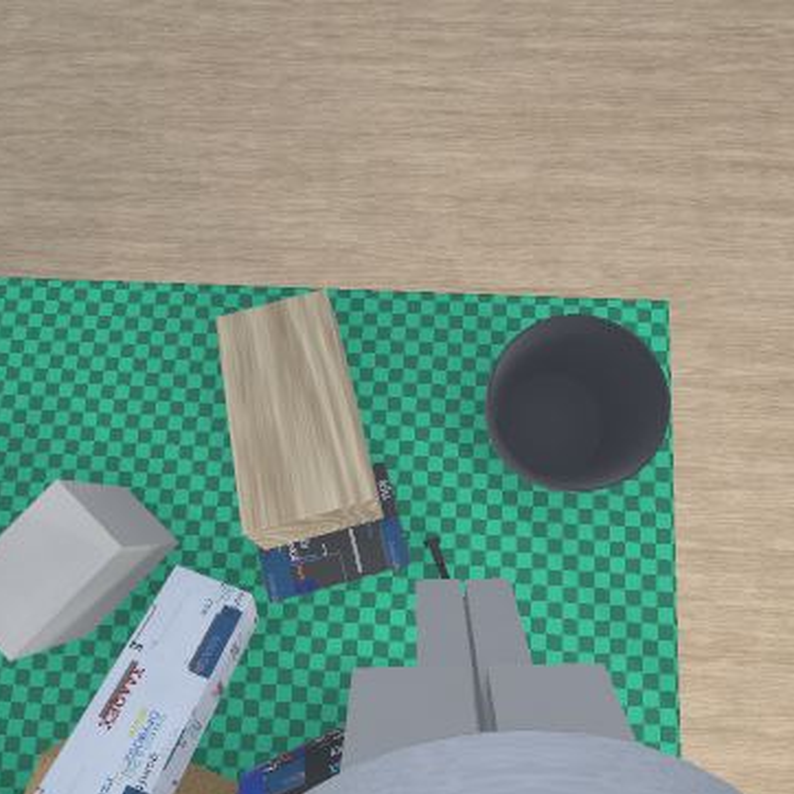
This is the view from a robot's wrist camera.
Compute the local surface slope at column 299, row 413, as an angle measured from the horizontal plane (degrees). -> 16 degrees
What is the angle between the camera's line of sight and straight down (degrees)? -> 13 degrees
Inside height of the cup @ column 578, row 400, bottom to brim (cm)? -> 7.3 cm
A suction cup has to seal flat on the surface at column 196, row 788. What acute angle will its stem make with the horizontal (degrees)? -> 0 degrees
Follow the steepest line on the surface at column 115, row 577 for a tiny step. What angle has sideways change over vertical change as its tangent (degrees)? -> 0 degrees
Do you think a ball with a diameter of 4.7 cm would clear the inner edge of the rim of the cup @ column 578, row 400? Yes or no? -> Yes
